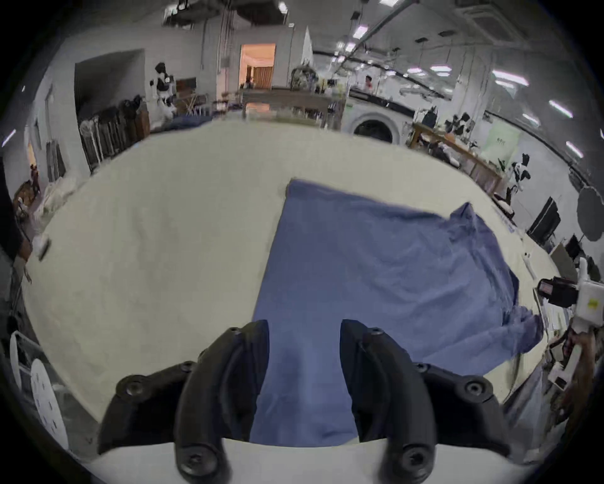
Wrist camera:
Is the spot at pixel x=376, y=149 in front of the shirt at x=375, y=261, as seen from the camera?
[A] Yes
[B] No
B
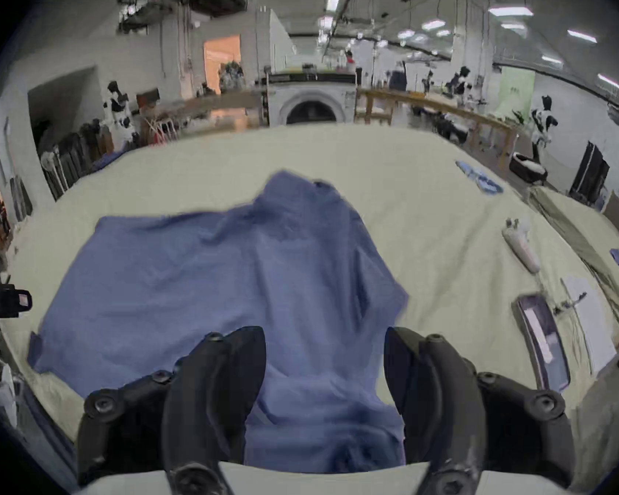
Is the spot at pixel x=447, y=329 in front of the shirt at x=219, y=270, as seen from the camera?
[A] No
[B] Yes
B
